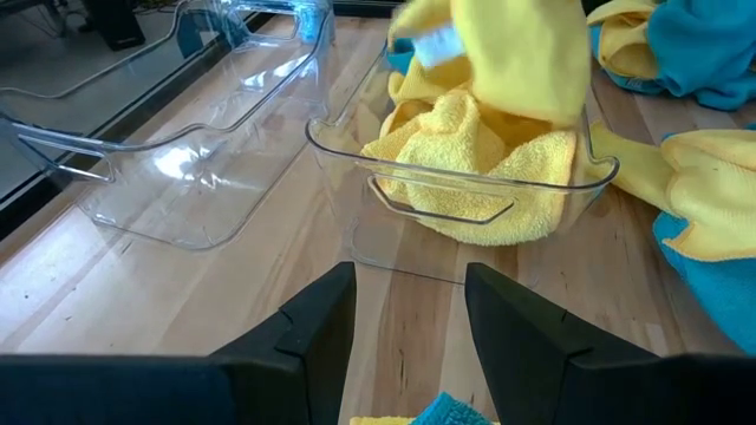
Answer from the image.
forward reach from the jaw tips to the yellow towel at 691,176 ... 158 millimetres.
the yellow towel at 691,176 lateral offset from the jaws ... Right 203 millimetres.
